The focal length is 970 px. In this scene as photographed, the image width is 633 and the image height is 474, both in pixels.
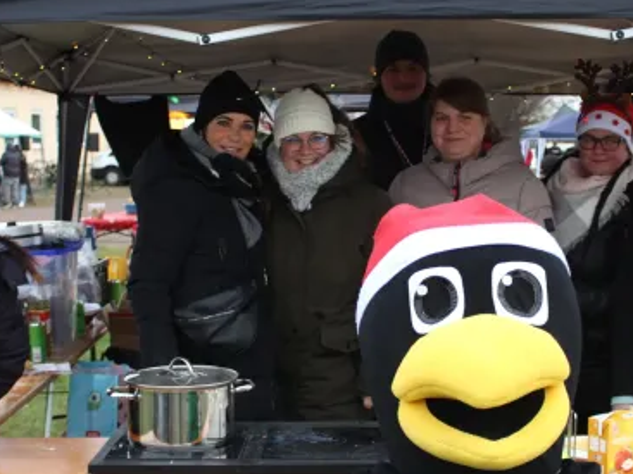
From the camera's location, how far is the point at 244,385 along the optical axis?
254 cm

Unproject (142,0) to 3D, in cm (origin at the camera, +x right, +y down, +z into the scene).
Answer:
(-43, -59, 242)

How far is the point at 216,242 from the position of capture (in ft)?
9.68

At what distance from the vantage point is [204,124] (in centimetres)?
303

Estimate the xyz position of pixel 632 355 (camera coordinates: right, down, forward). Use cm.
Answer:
(99, 37, 298)

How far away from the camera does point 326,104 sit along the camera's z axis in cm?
303

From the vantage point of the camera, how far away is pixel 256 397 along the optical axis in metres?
2.96

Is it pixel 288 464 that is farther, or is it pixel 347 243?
pixel 347 243

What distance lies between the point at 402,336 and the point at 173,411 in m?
1.05

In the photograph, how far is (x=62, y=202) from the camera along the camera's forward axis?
6454mm

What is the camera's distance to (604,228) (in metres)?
3.08

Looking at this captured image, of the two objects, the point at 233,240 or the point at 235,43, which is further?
the point at 235,43

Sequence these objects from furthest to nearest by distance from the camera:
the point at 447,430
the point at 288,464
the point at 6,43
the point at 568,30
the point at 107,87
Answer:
the point at 107,87
the point at 6,43
the point at 568,30
the point at 288,464
the point at 447,430

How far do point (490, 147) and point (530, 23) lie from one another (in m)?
0.80

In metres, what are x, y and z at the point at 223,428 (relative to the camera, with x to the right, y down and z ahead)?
(-0.23, 0.48, 2.42)

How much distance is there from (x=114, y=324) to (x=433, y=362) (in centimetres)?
353

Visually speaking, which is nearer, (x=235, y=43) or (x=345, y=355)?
(x=345, y=355)

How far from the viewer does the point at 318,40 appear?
4.68m

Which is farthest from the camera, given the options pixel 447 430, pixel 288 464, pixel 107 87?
pixel 107 87

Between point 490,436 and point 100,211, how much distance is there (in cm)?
746

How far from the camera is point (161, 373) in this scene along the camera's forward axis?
2.50 meters

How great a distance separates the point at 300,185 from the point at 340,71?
8.11 feet

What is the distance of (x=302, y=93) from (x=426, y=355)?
5.73 ft
